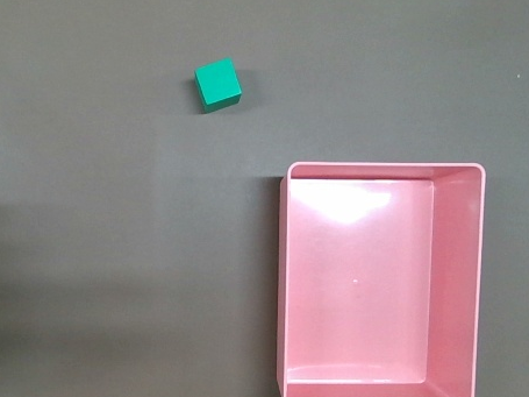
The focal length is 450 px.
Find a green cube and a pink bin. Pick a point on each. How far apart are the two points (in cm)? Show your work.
Green cube: at (216, 80), depth ≈ 58.7 cm
Pink bin: at (381, 238), depth ≈ 64.6 cm
Difference across the image ≈ 31.5 cm
Depth difference = 64.6 − 58.7 = 5.9 cm
Total distance = √(difference across the image² + depth difference²) = √(31.5² + 5.9²) = 32.0 cm
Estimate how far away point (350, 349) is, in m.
0.66
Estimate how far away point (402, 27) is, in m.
0.62
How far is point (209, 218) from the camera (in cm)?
64.6
